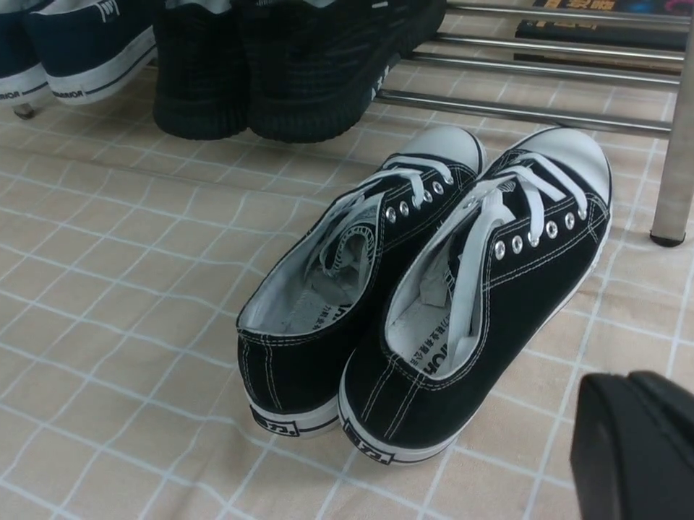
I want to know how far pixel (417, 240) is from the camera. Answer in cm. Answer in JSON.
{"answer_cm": 38.5}
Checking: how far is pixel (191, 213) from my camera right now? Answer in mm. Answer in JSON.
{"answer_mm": 567}
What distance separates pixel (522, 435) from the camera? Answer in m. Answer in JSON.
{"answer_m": 0.357}
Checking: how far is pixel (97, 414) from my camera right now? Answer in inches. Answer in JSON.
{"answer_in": 16.3}
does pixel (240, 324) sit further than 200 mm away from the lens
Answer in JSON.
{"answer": true}
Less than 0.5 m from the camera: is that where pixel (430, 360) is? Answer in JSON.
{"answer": true}
